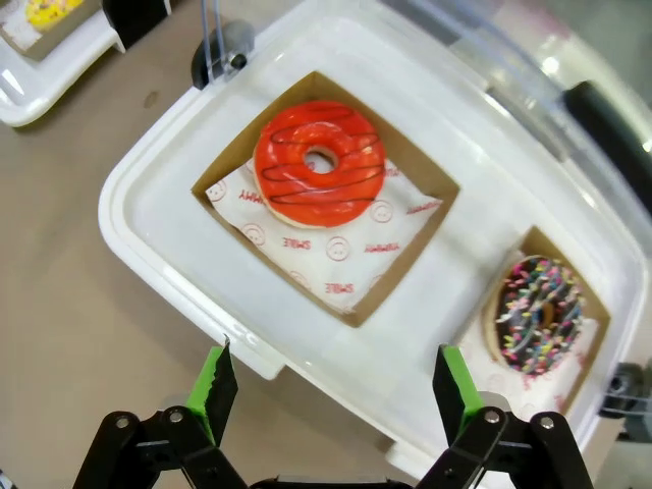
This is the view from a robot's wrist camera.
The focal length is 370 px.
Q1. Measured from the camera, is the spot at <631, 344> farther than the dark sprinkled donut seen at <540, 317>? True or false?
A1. true

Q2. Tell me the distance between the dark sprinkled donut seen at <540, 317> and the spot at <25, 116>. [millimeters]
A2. about 451 millimeters

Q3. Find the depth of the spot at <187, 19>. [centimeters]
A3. about 28.4 centimeters

